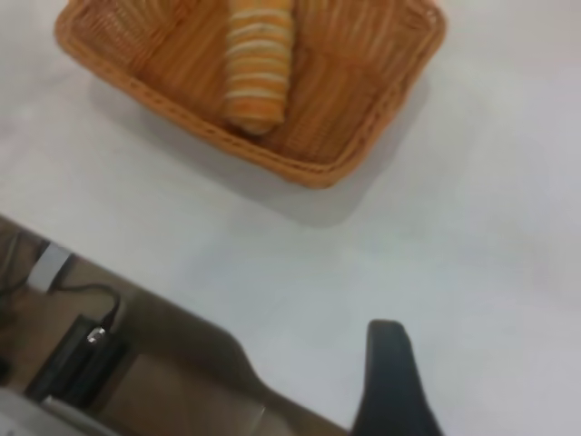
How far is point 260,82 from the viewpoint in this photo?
0.477 metres

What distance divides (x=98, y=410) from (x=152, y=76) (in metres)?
1.024

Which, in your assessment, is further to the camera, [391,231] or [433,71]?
[433,71]

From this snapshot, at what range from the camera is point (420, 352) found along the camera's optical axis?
0.452 m

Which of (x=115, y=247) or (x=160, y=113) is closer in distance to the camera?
(x=160, y=113)

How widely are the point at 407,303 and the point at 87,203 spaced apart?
29.9 cm

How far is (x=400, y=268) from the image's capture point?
0.477 m

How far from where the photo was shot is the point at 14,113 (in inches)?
21.38

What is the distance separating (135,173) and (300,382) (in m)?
0.242

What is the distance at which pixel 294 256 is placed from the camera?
1.587 ft

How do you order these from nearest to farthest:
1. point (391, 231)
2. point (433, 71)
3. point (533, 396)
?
point (533, 396)
point (391, 231)
point (433, 71)

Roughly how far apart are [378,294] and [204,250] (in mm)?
156

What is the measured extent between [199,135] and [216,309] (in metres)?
0.147

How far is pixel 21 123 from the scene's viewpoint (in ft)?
1.767

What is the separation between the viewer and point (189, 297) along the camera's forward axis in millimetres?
474

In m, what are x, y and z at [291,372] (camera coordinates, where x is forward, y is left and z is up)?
(0.449, -0.004, -0.122)

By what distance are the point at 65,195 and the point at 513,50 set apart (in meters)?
0.455

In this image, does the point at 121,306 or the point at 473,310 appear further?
the point at 121,306

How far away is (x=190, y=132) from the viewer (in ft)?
1.431

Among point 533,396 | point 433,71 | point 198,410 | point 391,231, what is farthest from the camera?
point 198,410

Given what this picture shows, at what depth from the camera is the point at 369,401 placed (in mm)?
92

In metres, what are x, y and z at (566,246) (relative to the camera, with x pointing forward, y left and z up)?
(0.480, -0.242, -0.021)

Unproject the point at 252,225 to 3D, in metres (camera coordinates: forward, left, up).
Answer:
(0.495, 0.030, -0.003)
